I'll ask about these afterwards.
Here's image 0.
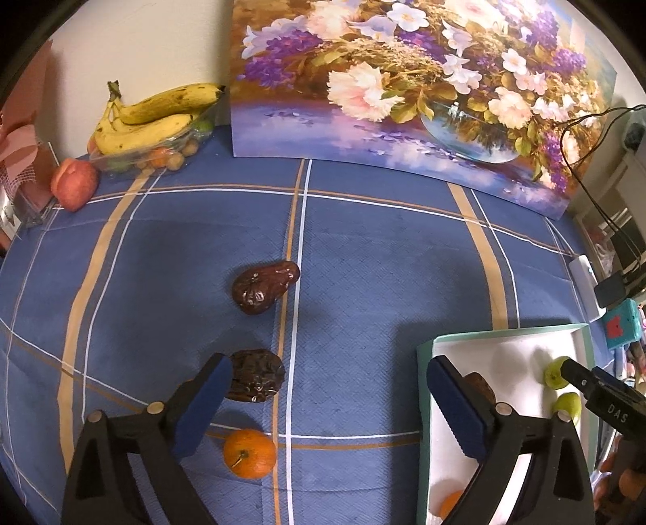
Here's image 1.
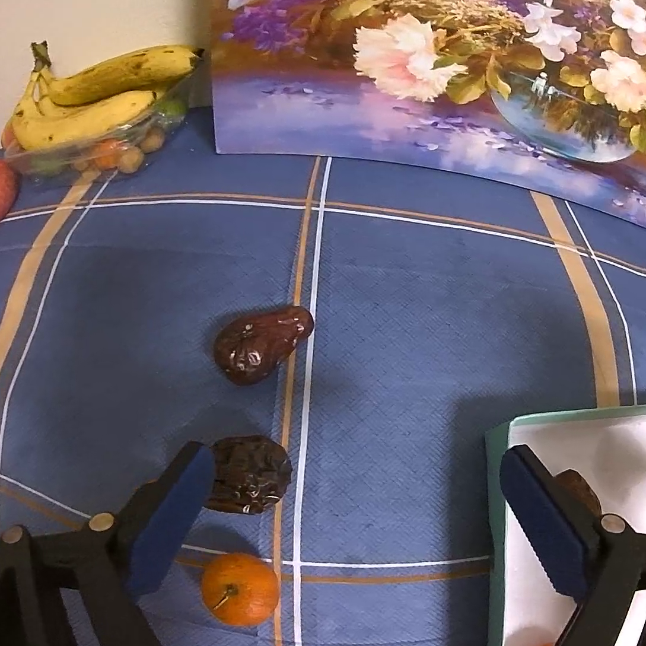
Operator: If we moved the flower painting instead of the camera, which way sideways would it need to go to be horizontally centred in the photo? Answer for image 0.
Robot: left
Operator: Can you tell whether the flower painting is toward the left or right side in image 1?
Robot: right
